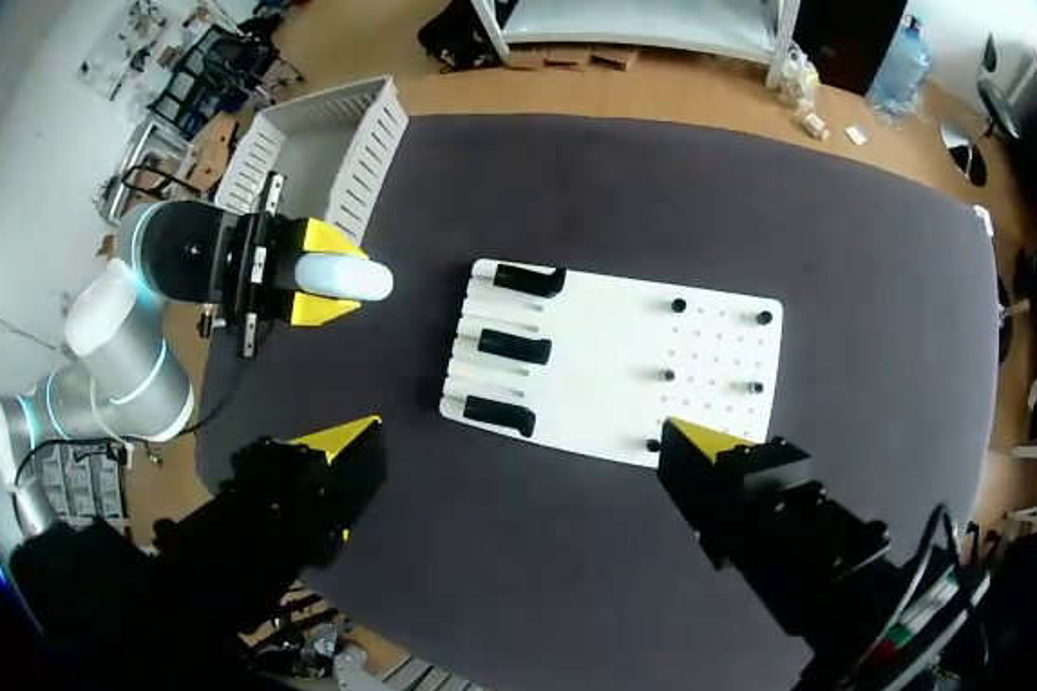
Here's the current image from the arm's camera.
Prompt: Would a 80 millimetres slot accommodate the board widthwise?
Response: No

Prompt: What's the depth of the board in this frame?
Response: 317 millimetres

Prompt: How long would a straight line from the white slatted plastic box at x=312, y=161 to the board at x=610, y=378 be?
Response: 549 millimetres

